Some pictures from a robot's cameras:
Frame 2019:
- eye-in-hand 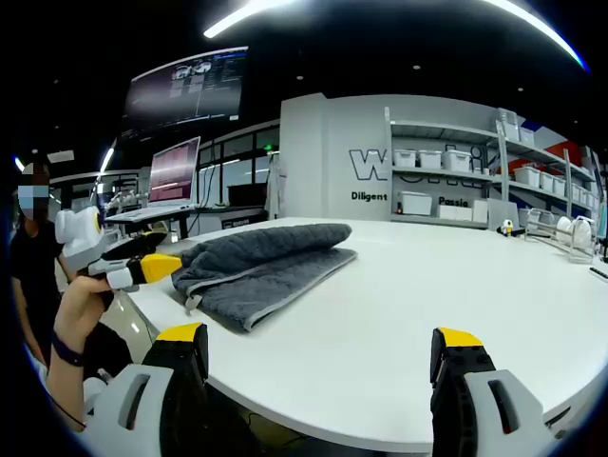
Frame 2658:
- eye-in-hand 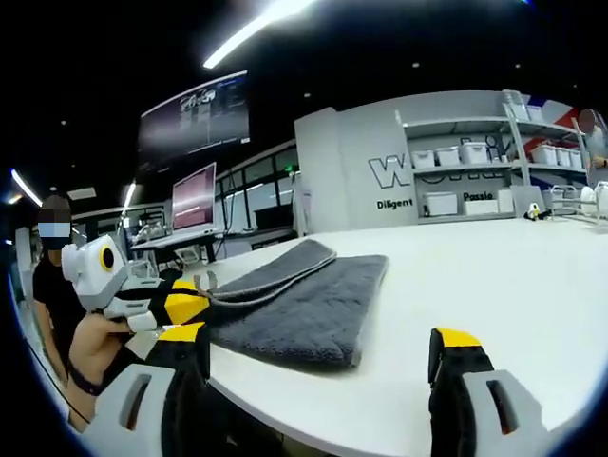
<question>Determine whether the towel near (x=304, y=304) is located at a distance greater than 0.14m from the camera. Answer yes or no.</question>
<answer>Yes</answer>
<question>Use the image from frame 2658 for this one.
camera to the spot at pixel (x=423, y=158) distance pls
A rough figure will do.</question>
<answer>It's about 2.0m away.</answer>
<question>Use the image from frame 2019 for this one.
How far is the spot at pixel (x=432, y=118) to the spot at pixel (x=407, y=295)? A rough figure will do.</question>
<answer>Somewhere around 3.1m.</answer>
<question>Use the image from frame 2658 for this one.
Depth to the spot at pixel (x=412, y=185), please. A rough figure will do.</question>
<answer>I'd say 2.0m.</answer>
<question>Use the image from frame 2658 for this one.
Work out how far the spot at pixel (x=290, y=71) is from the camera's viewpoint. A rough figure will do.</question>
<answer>I'd estimate 1.9m.</answer>
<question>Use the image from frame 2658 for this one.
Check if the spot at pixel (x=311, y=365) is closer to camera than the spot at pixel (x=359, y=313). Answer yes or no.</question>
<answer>Yes</answer>
